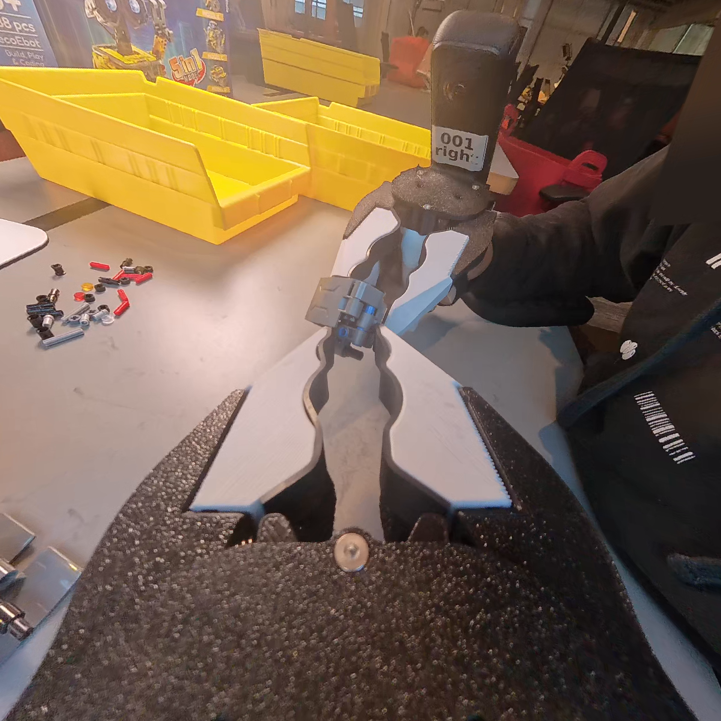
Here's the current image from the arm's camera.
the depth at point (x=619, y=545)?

about 18.6 centimeters

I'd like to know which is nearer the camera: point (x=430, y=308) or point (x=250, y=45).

point (x=430, y=308)

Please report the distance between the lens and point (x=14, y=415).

about 18.5 centimeters

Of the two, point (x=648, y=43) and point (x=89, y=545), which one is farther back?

point (x=648, y=43)

